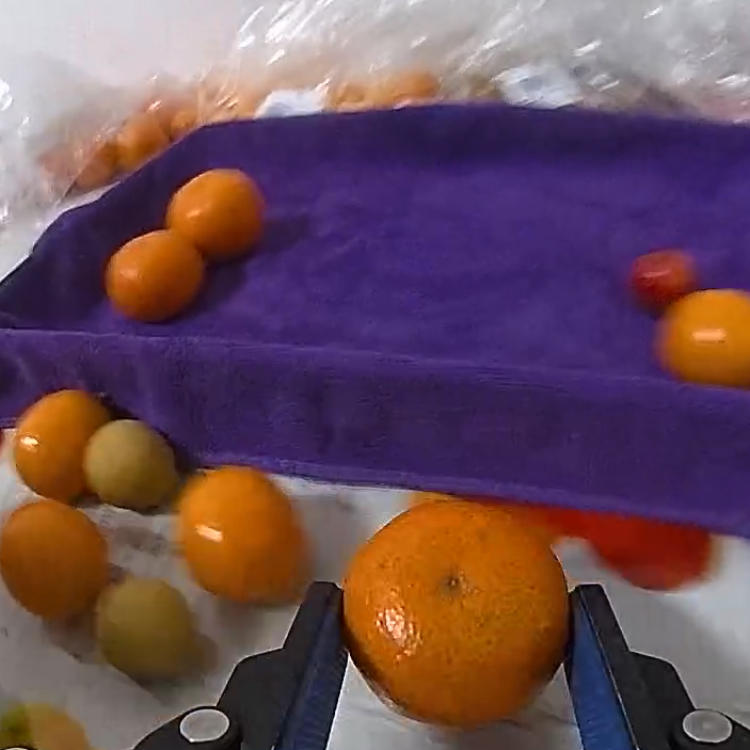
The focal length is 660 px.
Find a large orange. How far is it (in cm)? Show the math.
Position in the image: (456, 613)
Endpoints: (344, 598), (567, 628)
Size in the image = √((567 − 344)² + (628 − 598)²) = 225 px
Actual size ≈ 3.8 cm
Depth = focal length × actual size ÷ size in the image = 660 × 3.8 ÷ 225 = 11.1 cm
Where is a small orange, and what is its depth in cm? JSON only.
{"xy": [720, 339], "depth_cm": 17.0}
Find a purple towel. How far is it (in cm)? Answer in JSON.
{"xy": [496, 305], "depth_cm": 22.8}
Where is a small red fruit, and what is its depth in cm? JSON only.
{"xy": [661, 273], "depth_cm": 20.8}
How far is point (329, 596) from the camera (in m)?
0.112
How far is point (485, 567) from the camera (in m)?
0.107
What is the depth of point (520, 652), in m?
0.100
